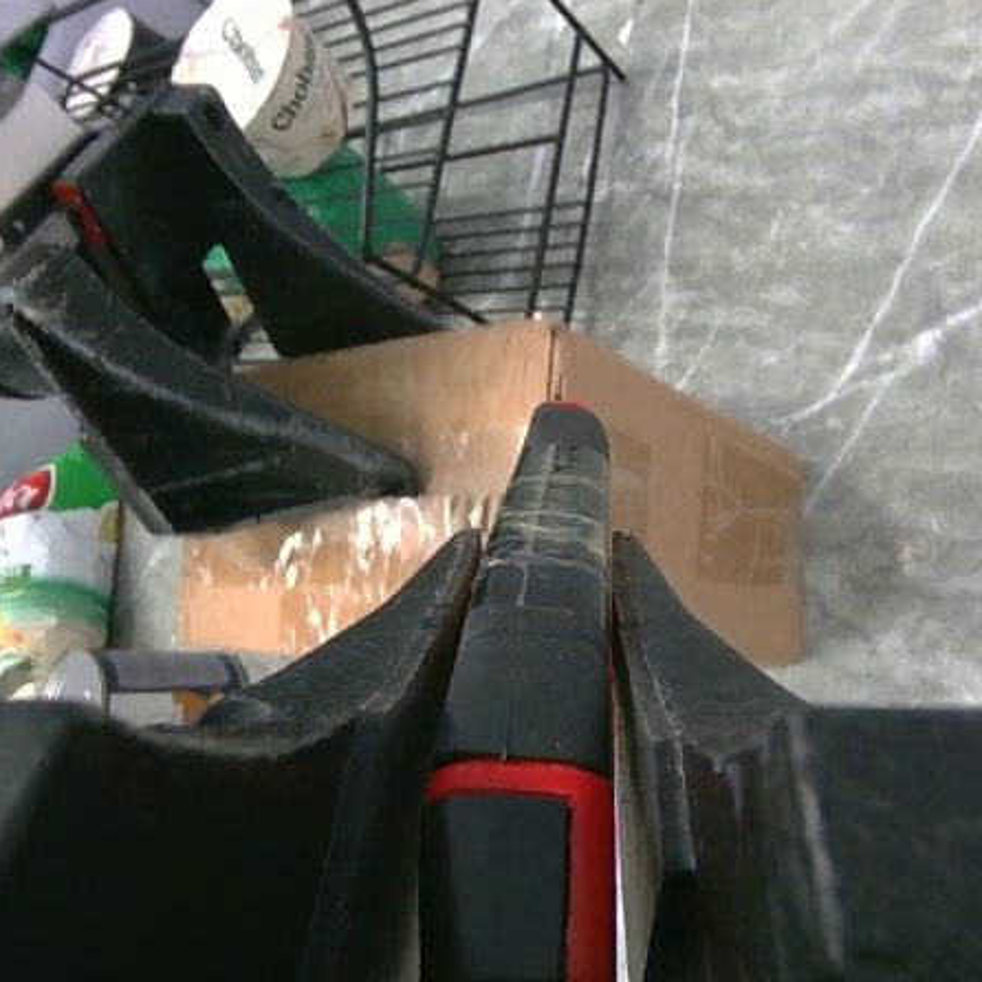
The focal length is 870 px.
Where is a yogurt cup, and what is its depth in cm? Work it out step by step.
Pixel: (247, 47)
Endpoints: (205, 13), (342, 138)
Apparent size = √((342 − 205)² + (138 − 13)²) = 185 px
Actual size ≈ 9.6 cm
Depth = focal length × actual size ÷ apparent size = 870 × 9.6 ÷ 185 = 45.1 cm
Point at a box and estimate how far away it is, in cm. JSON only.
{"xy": [707, 492], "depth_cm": 33.1}
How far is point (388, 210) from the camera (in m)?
0.530
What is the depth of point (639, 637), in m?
0.099
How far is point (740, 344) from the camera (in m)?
0.462
